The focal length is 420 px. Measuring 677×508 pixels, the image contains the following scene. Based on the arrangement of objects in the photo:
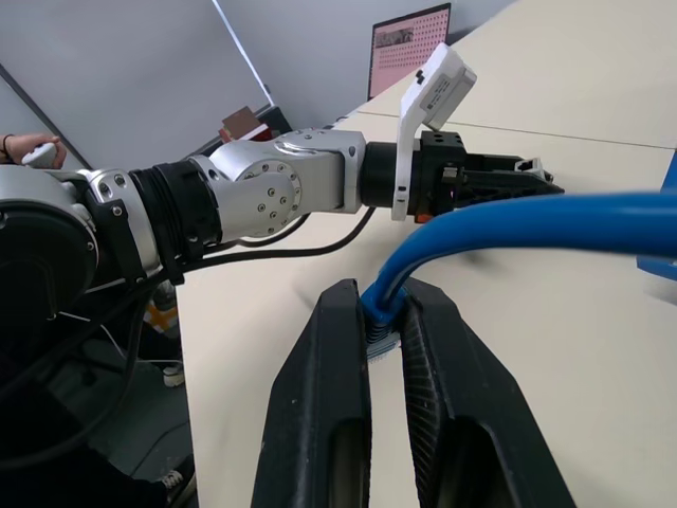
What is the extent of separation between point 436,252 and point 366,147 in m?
0.247

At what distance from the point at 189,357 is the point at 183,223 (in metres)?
0.164

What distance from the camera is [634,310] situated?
211 mm

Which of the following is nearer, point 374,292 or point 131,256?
point 374,292

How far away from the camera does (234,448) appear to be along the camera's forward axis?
0.874 feet

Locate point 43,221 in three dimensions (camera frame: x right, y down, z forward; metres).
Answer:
(-0.132, -0.016, 0.187)

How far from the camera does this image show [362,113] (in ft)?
2.144

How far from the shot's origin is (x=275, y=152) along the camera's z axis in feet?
0.902

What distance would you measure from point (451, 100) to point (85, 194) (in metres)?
0.219

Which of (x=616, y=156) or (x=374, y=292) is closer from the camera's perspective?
(x=374, y=292)

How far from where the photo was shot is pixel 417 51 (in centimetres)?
87.3

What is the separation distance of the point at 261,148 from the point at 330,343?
229 millimetres

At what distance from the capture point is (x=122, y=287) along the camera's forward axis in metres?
0.251

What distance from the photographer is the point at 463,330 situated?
7.3cm

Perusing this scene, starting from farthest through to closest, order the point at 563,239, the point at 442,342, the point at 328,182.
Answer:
the point at 328,182, the point at 442,342, the point at 563,239

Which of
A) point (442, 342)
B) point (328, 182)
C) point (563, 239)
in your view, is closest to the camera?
point (563, 239)

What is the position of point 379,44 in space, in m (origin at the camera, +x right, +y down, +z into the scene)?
(0.103, -0.488, 0.956)

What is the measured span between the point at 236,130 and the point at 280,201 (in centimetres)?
121.8

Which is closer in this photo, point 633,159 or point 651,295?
point 651,295

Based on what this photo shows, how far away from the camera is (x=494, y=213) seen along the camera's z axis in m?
0.057

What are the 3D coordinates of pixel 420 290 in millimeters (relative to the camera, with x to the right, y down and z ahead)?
(17, 7, 84)

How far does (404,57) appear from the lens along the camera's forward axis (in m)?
0.897

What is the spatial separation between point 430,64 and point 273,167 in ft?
0.382
